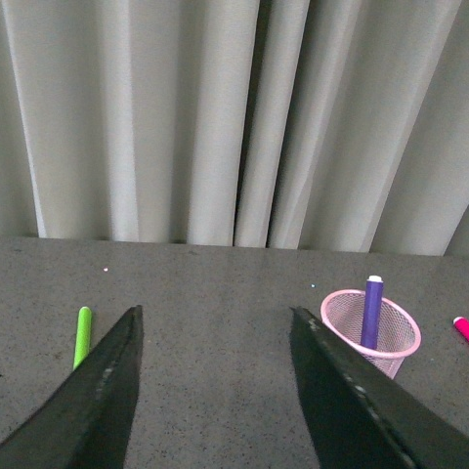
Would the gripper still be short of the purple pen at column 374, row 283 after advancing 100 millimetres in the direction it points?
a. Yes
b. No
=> a
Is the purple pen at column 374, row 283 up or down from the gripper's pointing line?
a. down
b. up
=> a
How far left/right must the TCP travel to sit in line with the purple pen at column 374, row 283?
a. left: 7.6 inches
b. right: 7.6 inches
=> b
